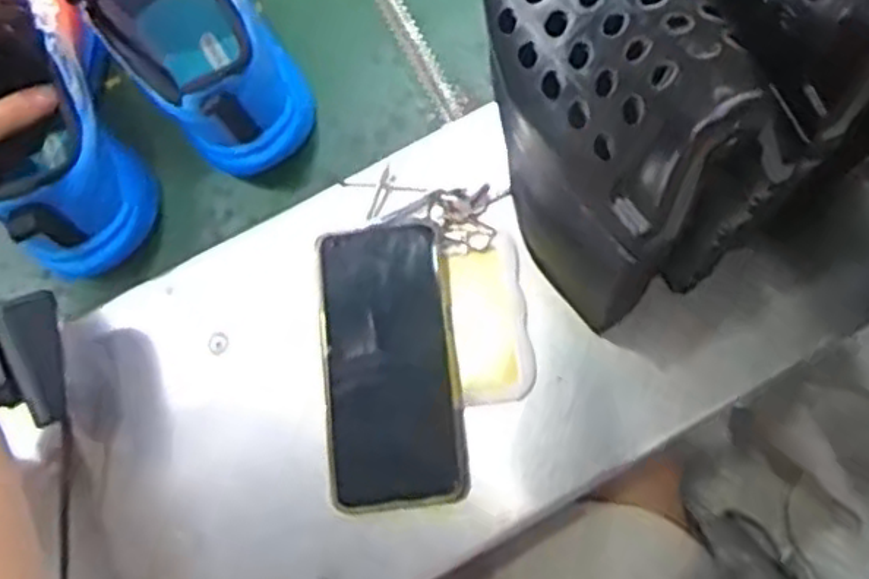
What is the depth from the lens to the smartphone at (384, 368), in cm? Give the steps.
Edges: (380, 225), (402, 506)
True span parallel to the image plane: about 16.3 cm
Apparent span = sqrt((402 - 380)^2 + (506 - 225)^2) = 282 px
Focal length: about 850 px
Distance from the camera = focal length * true span / apparent span = 850 * 16.3 / 282 = 49.1 cm
